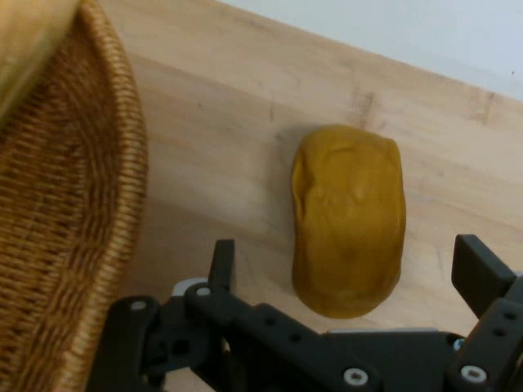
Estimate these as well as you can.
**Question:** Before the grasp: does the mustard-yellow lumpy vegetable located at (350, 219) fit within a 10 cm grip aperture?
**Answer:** Yep

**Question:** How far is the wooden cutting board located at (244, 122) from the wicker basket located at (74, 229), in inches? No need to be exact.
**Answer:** 4 in

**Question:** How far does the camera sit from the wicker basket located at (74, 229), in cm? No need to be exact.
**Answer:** 26 cm

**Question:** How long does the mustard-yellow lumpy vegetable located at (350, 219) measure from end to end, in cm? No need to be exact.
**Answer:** 10 cm

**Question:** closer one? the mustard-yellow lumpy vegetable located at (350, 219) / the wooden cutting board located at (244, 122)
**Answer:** The mustard-yellow lumpy vegetable

